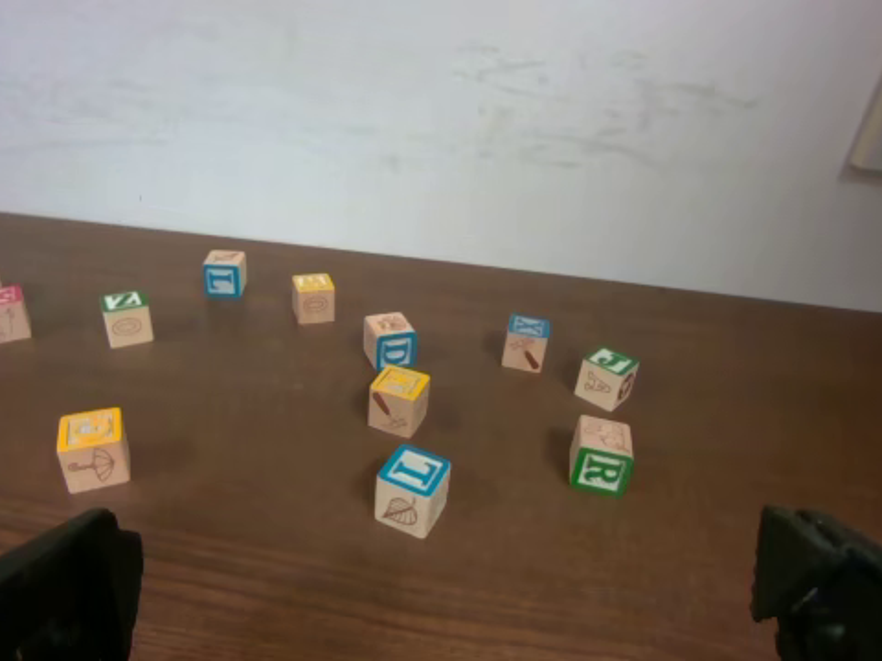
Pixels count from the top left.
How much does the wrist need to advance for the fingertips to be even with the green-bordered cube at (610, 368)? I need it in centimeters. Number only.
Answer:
30.0
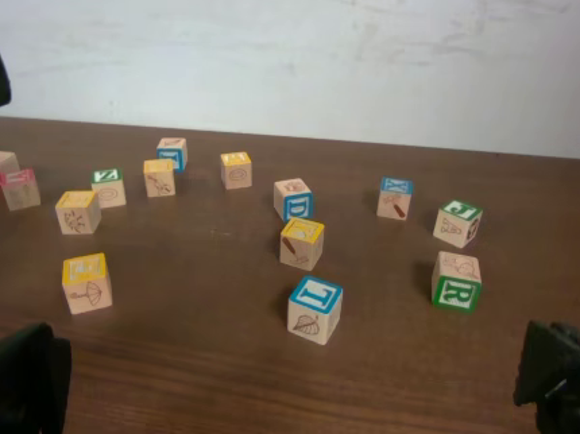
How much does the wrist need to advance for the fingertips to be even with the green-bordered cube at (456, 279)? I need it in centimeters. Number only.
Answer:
20.4
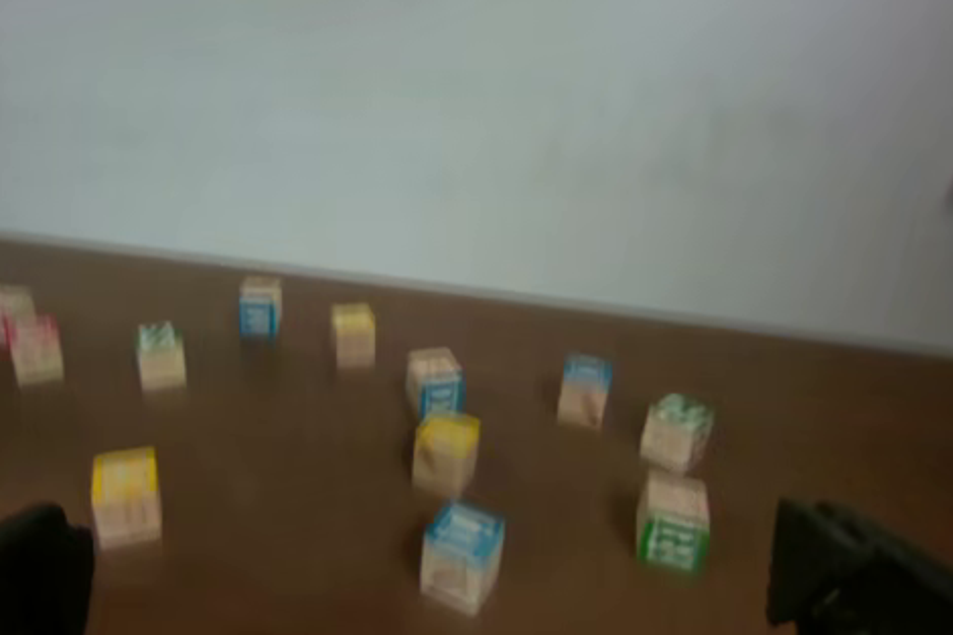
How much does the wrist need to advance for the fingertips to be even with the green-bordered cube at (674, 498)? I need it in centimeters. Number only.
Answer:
20.4
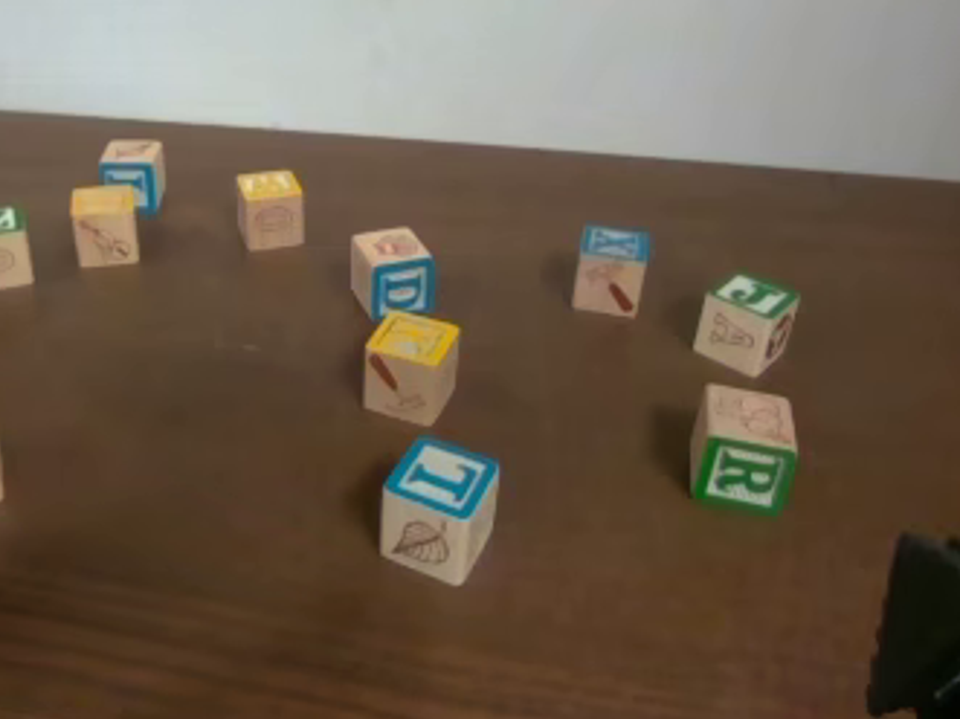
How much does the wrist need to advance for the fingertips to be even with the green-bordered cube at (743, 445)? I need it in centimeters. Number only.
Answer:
20.4
